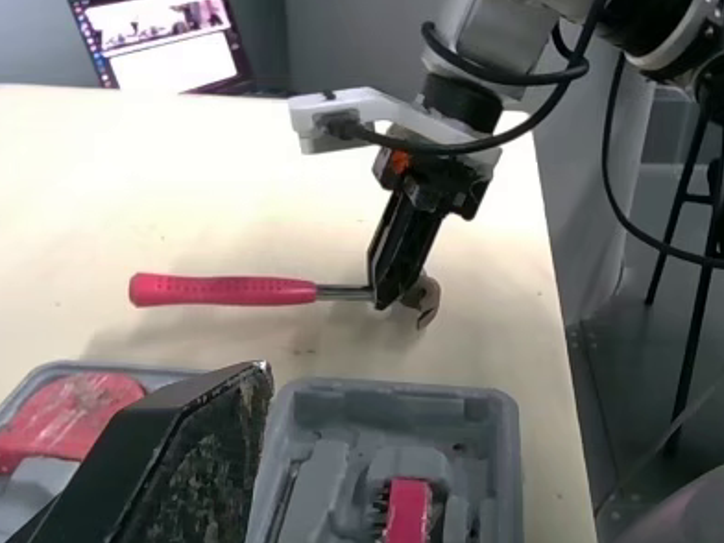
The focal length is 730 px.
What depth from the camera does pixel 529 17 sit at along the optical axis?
0.358m

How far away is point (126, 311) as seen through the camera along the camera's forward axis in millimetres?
444

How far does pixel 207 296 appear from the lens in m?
0.422

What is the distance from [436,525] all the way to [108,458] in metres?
0.238

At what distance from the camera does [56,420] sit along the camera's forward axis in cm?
34.1

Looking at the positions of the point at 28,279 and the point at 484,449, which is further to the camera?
the point at 28,279

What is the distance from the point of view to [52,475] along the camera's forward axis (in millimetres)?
316

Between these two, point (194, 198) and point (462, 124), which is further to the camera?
point (194, 198)

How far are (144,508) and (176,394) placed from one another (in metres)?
0.020

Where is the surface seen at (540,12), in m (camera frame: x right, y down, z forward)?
(0.088, -0.128, 0.356)

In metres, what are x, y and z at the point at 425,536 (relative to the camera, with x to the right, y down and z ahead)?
(0.025, 0.104, 0.278)

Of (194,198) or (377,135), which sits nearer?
(377,135)

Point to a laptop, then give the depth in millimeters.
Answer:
[163,34], 1169 millimeters

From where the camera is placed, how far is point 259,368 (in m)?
0.102

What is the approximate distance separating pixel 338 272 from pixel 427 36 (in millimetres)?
164

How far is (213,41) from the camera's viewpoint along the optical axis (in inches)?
48.32

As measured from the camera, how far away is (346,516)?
0.970ft

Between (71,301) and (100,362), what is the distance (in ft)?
0.294
